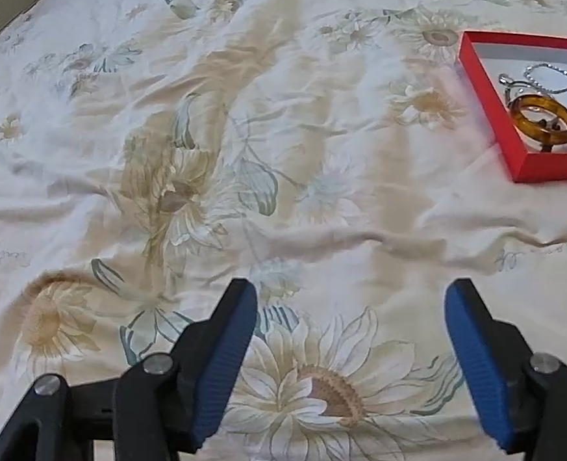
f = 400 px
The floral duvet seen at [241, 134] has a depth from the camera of 0.39 meters.
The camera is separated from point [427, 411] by 0.20 meters.
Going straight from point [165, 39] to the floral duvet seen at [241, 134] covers 0.25 meters.
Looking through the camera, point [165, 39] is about 0.52 meters away.
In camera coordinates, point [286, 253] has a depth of 0.29 meters.
